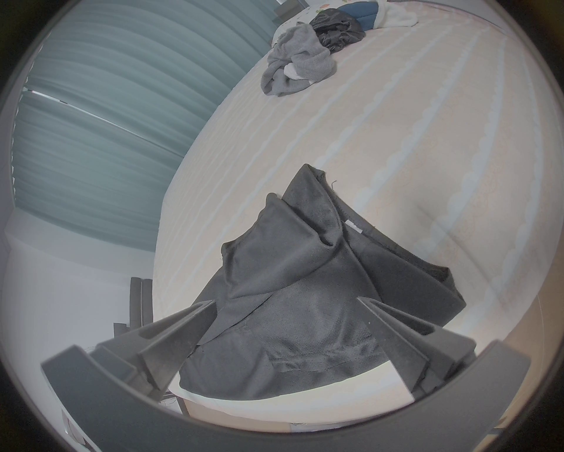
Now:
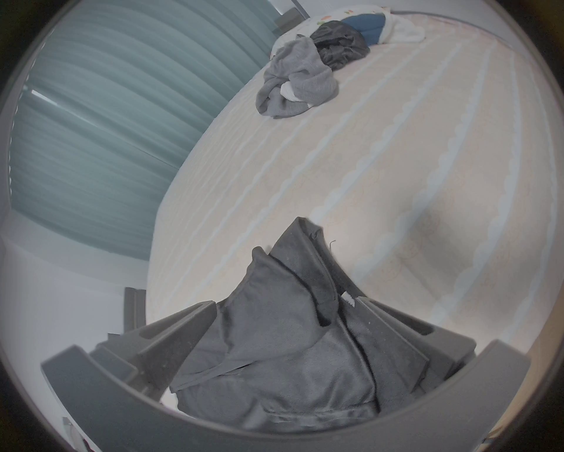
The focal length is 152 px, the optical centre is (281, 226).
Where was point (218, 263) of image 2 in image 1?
[227, 223]
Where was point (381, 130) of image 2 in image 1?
[372, 96]
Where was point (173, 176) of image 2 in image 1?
[179, 164]
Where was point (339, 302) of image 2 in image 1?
[343, 228]
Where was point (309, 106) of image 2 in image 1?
[310, 83]
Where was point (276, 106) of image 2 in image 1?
[281, 84]
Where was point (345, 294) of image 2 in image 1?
[348, 221]
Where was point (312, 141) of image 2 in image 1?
[314, 109]
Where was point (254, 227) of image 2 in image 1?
[263, 184]
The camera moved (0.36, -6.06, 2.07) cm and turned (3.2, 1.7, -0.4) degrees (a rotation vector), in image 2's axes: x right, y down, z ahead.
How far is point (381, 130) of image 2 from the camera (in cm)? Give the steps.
In image 1: (372, 96)
Lens distortion: too large to triangulate
Depth by eye ~ 15.7 cm
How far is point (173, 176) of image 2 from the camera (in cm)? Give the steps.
In image 1: (179, 164)
Lens distortion: too large to triangulate
Depth by eye ~ 130.6 cm
